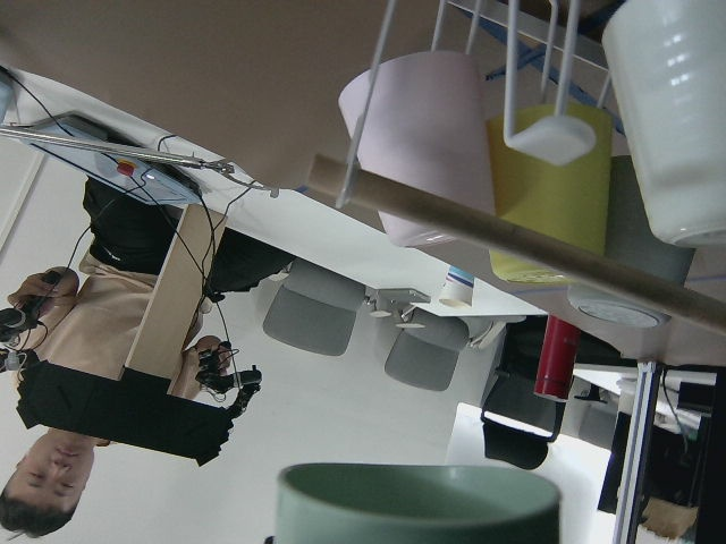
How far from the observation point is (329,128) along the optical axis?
0.52m

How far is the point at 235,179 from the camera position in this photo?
968 mm

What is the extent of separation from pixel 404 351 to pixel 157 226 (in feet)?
5.45

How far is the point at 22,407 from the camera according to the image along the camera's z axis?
1069 millimetres

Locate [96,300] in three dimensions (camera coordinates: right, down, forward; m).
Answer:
(-0.807, 0.078, 1.598)

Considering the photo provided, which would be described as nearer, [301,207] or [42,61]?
[42,61]

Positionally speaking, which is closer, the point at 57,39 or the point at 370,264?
the point at 57,39

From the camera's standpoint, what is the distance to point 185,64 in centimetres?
47.6

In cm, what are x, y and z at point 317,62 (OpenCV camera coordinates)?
(-3.7, -17.0, 42.3)

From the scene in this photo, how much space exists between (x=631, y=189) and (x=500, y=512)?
0.21 metres

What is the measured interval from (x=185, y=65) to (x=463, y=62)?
31.7 centimetres

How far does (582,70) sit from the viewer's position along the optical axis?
35.1 cm

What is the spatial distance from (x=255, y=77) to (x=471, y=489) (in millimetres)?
402

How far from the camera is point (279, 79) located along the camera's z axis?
460 millimetres

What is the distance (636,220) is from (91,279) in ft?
5.48

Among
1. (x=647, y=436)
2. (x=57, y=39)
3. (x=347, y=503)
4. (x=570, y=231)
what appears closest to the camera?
(x=347, y=503)

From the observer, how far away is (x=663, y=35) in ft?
0.59

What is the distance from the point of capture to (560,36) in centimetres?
32.7

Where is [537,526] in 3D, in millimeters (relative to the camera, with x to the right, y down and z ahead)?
(48, 70, 146)

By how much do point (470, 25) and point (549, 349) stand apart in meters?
0.83

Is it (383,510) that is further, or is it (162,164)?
(162,164)

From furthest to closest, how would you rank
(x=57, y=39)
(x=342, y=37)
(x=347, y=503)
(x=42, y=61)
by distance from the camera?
1. (x=42, y=61)
2. (x=57, y=39)
3. (x=342, y=37)
4. (x=347, y=503)

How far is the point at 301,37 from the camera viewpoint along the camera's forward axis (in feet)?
1.31
